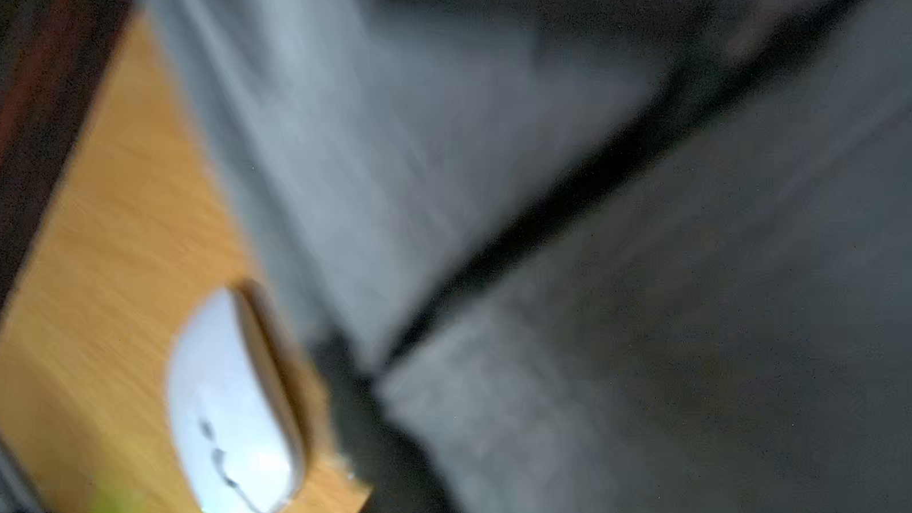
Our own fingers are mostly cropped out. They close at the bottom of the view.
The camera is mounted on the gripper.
If I wanted my jaws lined up with the mouse, how far would I slide sideways? Measure in centimetres.
Answer:
Left: 10.2 centimeters.
Along the gripper's forward direction, how far do the fingertips have left to the mouse? Measure in centimetres.
Answer:
About 6.5 centimeters.
